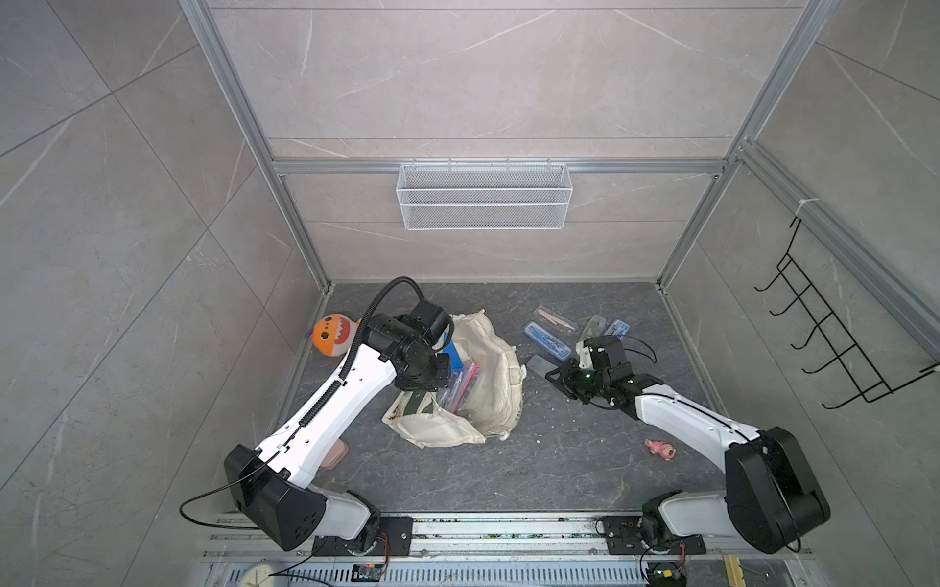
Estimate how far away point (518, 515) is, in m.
0.78
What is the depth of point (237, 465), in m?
0.40
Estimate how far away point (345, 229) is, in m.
1.11
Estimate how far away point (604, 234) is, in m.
1.13
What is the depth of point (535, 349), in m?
1.06
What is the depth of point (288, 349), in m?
1.07
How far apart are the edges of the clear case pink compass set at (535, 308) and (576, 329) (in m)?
0.14
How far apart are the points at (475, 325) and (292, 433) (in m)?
0.48
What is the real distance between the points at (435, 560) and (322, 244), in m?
0.94
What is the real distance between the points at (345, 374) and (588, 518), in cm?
64.5
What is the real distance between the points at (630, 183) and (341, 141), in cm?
77.8
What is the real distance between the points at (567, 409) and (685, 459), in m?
0.29
